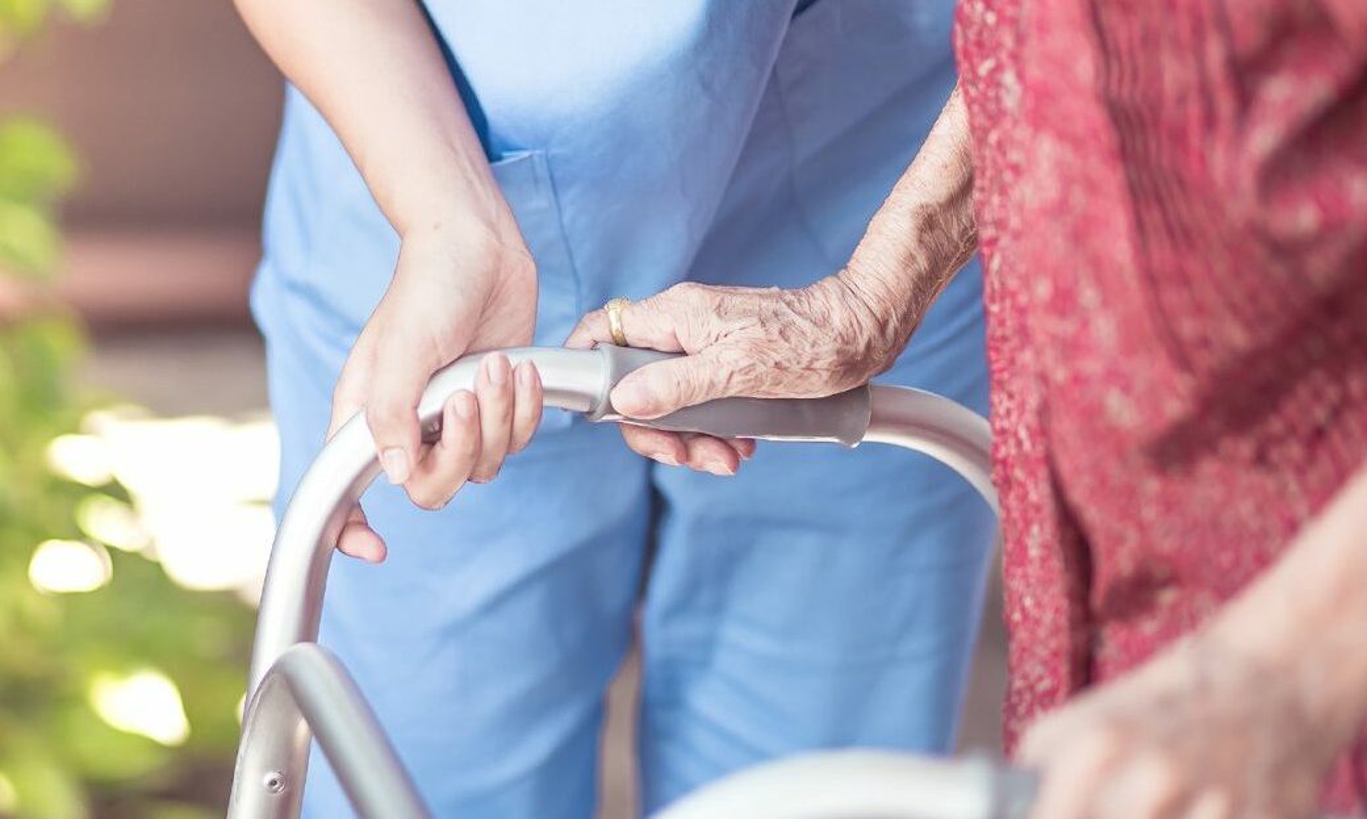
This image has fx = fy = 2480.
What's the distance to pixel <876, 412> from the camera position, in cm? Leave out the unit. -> 113.0
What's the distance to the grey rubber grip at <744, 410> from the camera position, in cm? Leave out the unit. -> 112.9
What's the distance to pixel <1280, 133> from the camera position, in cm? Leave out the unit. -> 87.0
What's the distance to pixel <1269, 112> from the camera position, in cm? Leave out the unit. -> 87.3
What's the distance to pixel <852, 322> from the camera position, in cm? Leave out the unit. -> 116.2
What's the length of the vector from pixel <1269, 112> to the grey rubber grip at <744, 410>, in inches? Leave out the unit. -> 13.0
